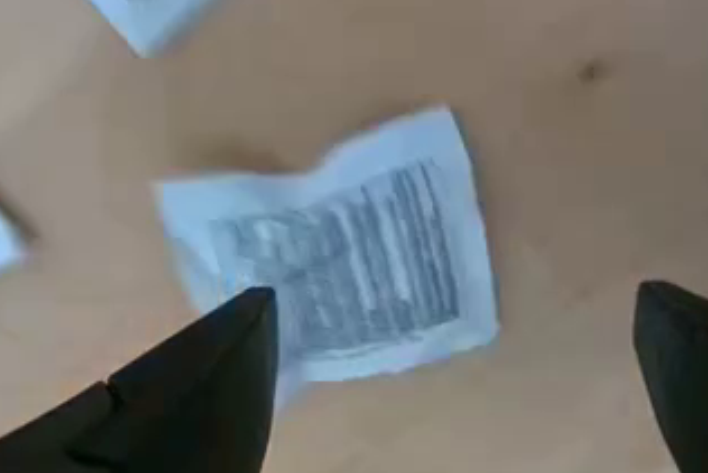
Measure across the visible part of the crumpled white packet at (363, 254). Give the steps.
Actual size ≈ 5.7 cm
Edges: (191, 302), (482, 222)
Size in the image = √((482 - 191)² + (302 - 222)²) = 302 px
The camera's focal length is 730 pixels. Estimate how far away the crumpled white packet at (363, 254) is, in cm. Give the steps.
Depth = focal length × actual size / size in the image = 730 × 5.7 / 302 = 13.8 cm
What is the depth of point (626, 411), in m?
0.150
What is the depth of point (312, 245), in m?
0.133
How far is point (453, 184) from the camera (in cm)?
13.0
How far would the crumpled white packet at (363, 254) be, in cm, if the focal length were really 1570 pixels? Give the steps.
Depth = focal length × actual size / size in the image = 1570 × 5.7 / 302 = 29.6 cm
